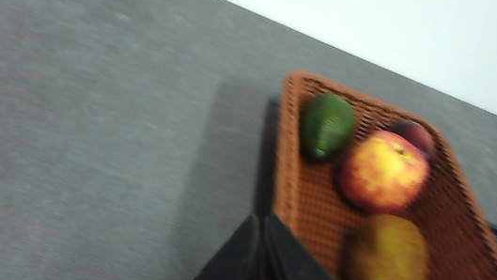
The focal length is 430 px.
- I need to know whether the basket at (x=445, y=225) is less than 60cm from the hand's fingertips. Reply YES or NO.
= YES
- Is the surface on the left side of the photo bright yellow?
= No, that surface is grey.
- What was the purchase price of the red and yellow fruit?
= The photo cannot show that.
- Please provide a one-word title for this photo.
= Produce
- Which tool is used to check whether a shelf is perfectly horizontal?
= A spirit level
